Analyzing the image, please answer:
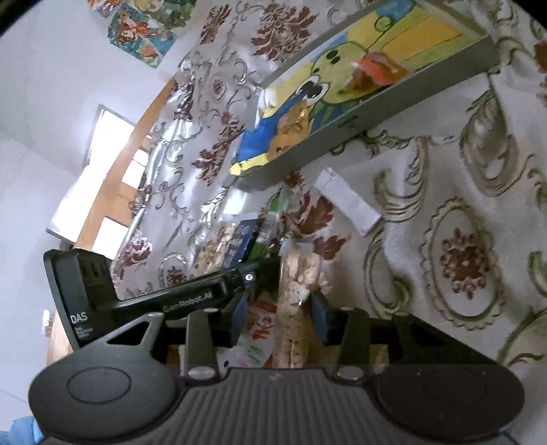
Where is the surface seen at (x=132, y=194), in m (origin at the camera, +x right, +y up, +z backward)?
(-0.428, 0.130, -0.661)

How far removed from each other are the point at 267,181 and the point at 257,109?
182 millimetres

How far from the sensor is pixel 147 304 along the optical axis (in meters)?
0.149

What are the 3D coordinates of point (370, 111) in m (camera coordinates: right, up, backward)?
(0.091, 0.124, -0.214)

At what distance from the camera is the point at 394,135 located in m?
0.214

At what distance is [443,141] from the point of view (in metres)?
0.144

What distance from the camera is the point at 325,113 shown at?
0.985 feet

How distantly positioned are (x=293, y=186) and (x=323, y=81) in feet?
0.615

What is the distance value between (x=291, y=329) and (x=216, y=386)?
3.26 inches

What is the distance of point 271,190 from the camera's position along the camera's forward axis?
33.5 centimetres

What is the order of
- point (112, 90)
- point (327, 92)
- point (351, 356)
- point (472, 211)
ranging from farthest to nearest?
point (112, 90), point (327, 92), point (472, 211), point (351, 356)

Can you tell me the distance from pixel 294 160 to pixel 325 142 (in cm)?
4.6

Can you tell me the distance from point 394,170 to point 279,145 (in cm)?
17.8

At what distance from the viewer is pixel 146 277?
1.194ft

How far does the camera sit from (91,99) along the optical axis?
1103mm

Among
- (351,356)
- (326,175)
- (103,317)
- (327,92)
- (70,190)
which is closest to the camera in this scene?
(351,356)

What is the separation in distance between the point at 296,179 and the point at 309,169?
0.88 inches

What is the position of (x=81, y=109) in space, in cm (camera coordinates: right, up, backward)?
(-131.7, 87.0, -116.4)

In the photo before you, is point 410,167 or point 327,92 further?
point 327,92

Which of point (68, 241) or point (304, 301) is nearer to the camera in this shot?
point (304, 301)

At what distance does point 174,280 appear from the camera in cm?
34.9

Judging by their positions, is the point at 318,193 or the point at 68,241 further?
the point at 68,241

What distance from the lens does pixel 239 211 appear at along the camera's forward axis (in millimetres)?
353
